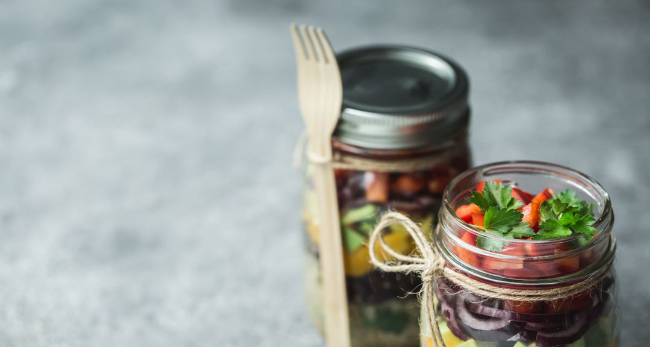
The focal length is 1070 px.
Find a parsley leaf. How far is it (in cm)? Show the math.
Location: (566, 217)
Edges: (540, 221), (592, 211)
Size in pixels = √((592 - 540)² + (221 - 211)²) = 53 px
Real size ≈ 2.6 cm
Distance from the camera = focal length · real size / size in pixels = 1070 · 2.6 / 53 = 52.5 cm
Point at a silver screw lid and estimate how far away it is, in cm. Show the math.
Location: (400, 97)
Edges: (343, 96), (466, 100)
Size in pixels = √((466 - 343)² + (100 - 96)²) = 123 px
Real size ≈ 7.6 cm
Distance from the camera = focal length · real size / size in pixels = 1070 · 7.6 / 123 = 66.1 cm
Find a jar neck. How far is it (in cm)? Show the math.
Location: (526, 251)
Edges: (437, 226), (614, 238)
Size in pixels = √((614 - 437)² + (238 - 226)²) = 177 px
Real size ≈ 8.8 cm
Distance from the camera = focal length · real size / size in pixels = 1070 · 8.8 / 177 = 53.2 cm
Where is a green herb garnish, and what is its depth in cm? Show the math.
Location: (499, 215)
Edges: (489, 181), (504, 244)
Size in pixels = √((504 - 489)² + (244 - 181)²) = 65 px
Real size ≈ 3.2 cm
Distance from the camera = focal length · real size / size in pixels = 1070 · 3.2 / 65 = 52.7 cm
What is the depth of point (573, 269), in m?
0.523
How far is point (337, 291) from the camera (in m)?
0.666
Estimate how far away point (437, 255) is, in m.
0.556
